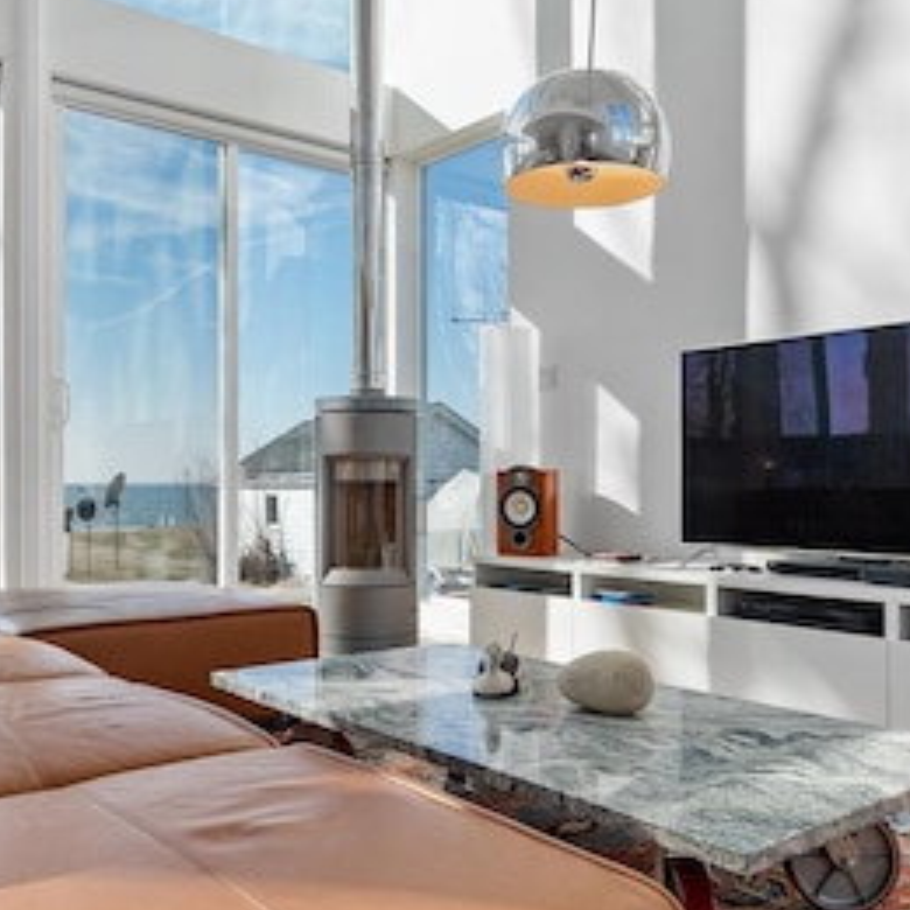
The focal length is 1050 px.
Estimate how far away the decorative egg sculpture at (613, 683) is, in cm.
204.2
